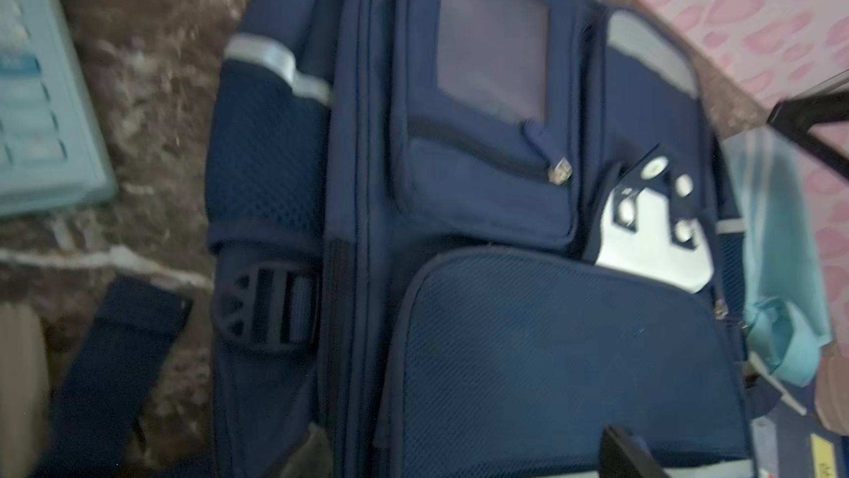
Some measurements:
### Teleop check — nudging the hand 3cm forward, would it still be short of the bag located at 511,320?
yes

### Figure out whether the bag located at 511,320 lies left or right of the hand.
The answer is right.

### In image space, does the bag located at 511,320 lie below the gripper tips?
No.

